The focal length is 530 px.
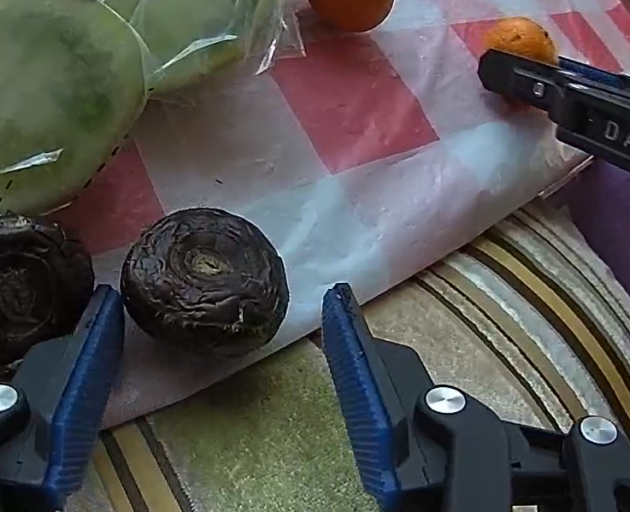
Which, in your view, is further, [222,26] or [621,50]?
[621,50]

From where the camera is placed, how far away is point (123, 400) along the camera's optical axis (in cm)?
12.0

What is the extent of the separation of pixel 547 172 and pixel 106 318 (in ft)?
0.662

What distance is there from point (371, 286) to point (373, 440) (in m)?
0.084

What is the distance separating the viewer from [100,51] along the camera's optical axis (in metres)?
0.109

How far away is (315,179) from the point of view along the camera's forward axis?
17.0 cm

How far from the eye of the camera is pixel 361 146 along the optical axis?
183 millimetres

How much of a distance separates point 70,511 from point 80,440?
0.040m

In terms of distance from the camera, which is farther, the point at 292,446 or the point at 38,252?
the point at 292,446

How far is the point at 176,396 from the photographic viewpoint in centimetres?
12.6

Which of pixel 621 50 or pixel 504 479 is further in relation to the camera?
pixel 621 50

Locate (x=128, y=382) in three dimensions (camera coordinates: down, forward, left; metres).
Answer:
(0.032, 0.122, 0.045)

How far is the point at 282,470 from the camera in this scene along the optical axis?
0.388 feet

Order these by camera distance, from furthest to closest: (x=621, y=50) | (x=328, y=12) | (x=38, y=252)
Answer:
(x=621, y=50) → (x=328, y=12) → (x=38, y=252)

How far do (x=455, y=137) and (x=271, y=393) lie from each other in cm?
12.8

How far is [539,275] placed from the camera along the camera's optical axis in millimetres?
198

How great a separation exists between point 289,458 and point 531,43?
190mm

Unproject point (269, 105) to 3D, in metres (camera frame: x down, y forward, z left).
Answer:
(-0.051, 0.174, 0.015)

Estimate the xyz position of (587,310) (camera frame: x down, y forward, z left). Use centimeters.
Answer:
(2.5, 19.0, -10.9)

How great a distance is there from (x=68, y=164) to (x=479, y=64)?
0.179 meters

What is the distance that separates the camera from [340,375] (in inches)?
4.16

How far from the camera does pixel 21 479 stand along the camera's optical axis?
0.061m

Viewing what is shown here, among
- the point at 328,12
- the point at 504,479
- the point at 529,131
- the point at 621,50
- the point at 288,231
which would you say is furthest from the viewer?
the point at 621,50
